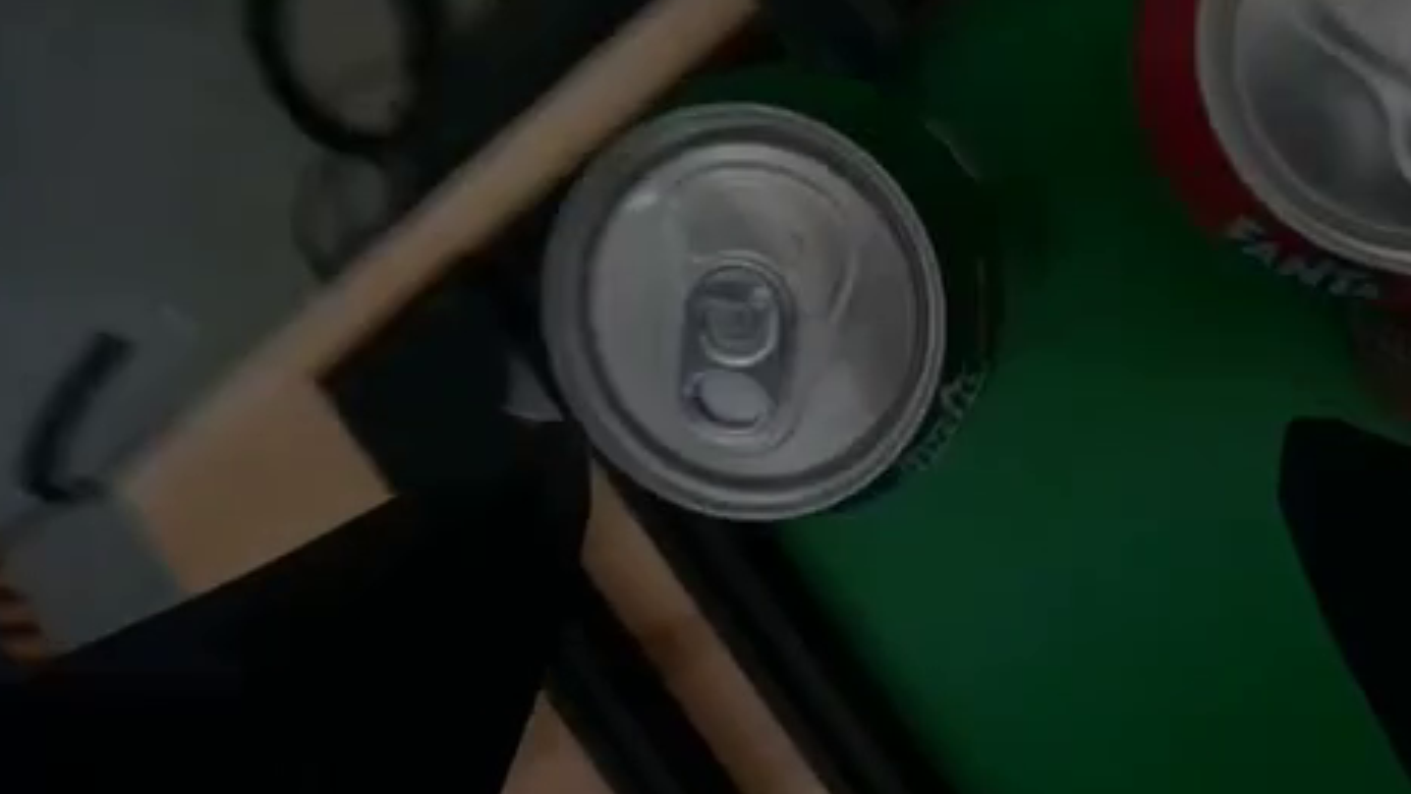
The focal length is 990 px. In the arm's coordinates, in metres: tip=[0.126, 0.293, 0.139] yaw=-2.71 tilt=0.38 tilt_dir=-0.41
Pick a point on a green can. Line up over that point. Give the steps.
Green can: at (740, 309)
Spot straight below the gripper: (945, 441)
Gap right in the picture ≈ -0.025 m
Gap up in the picture ≈ 0.016 m
Picture right, in the arm's axes = (cos(yaw), sin(yaw)) = (cos(-2.71), sin(-2.71)) = (-0.908, -0.418)
Picture up, in the arm's axes = (-sin(yaw), cos(yaw)) = (0.418, -0.908)
Move = gap right * picture right + gap up * picture up = -0.025 * (-0.908, -0.418) + 0.016 * (0.418, -0.908) = (0.029, -0.004) m
Goal = tip + move = (0.126, 0.293) + (0.029, -0.004) = (0.155, 0.289) m
Length of the move = sqrt(0.029^2 + (-0.004)^2) = 0.029 m
Lined up already (within 0.02 m)? 0.029 >= 0.02, so no
